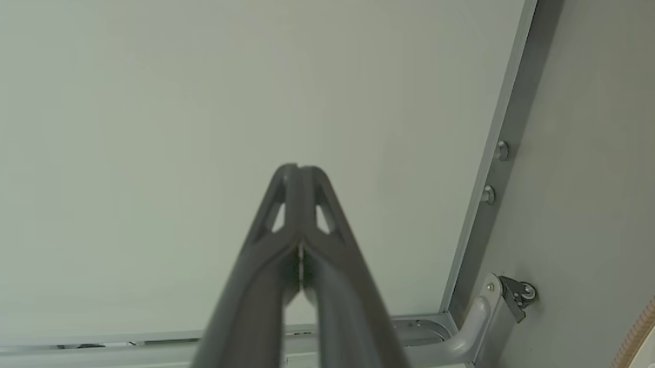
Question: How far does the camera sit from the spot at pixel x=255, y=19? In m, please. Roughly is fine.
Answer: 0.58 meters

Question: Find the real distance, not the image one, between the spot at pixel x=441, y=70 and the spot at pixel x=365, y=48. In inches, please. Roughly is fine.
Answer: 5 inches

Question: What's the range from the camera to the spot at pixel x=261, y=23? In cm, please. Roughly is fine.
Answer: 59 centimeters

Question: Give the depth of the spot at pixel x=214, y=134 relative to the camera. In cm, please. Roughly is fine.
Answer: 67 centimeters

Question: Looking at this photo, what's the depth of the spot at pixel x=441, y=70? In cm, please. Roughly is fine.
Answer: 68 centimeters

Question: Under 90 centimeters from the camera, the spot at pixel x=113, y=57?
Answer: yep

